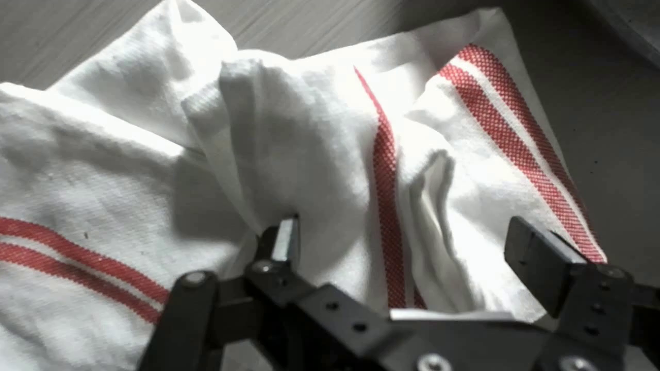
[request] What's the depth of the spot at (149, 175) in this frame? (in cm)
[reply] 19.3 cm or so.
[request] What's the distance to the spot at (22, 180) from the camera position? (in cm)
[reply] Looks like 19.3 cm.
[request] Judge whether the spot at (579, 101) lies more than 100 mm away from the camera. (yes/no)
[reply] Yes.
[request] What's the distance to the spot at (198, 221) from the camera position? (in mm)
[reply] The camera is 196 mm from the spot at (198, 221).
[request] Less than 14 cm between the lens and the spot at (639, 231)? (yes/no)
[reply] No.
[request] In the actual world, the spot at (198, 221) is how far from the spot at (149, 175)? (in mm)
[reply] Straight line: 34 mm.
